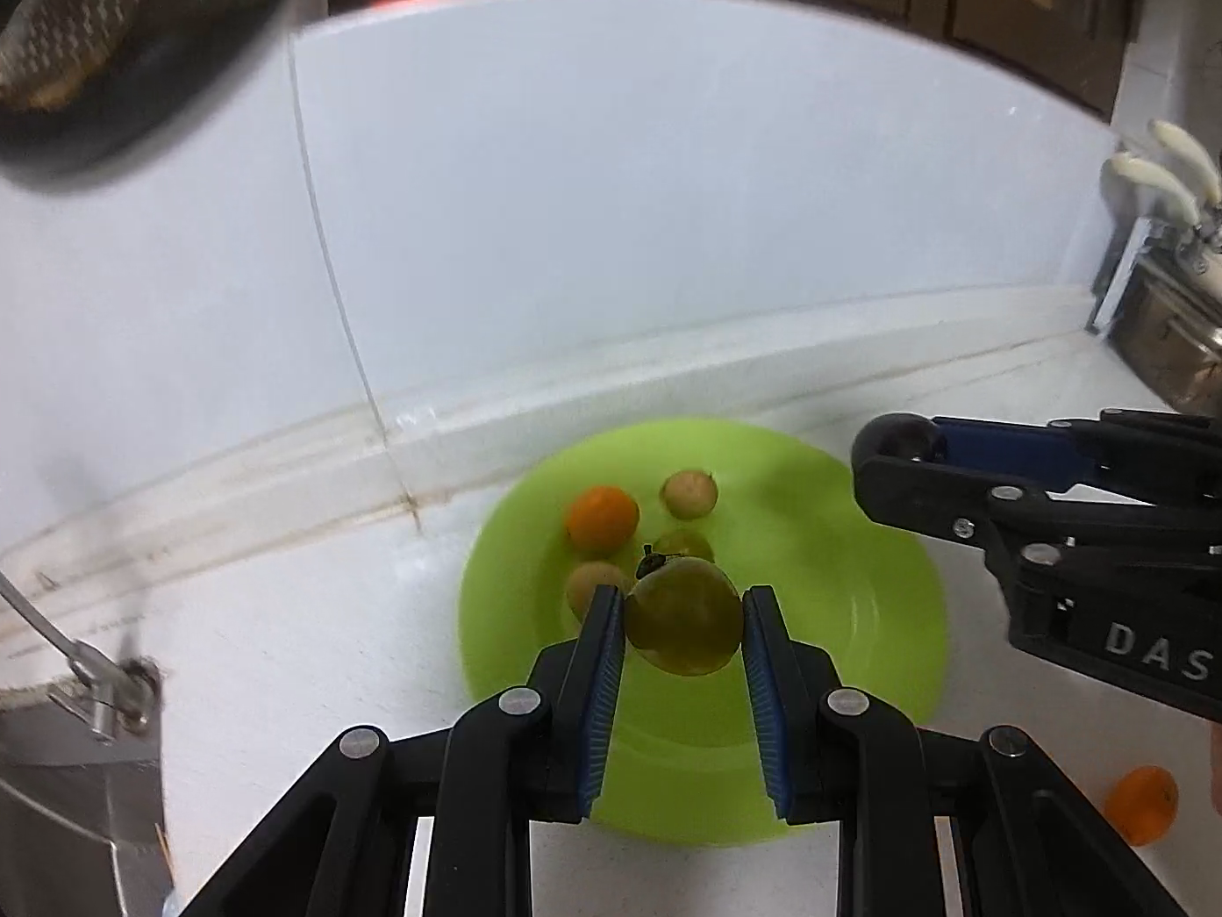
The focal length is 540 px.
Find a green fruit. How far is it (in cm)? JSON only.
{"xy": [686, 606], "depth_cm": 11.4}
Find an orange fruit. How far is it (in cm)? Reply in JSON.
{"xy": [603, 516], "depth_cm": 24.4}
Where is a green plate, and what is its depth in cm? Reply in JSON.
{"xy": [856, 587], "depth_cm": 24.6}
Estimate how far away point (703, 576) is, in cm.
11.8
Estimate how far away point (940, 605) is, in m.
0.227
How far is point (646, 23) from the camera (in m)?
0.172
